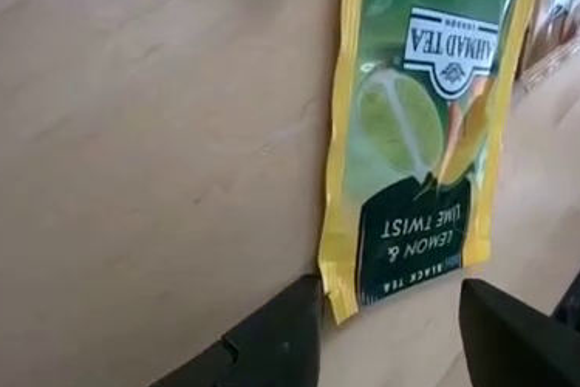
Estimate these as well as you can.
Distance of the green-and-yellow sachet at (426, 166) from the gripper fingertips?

Estimated at 0.031 m.

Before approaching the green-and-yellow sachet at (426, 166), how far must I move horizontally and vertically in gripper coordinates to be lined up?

It's 0.006 m to the right and 0.027 m up.

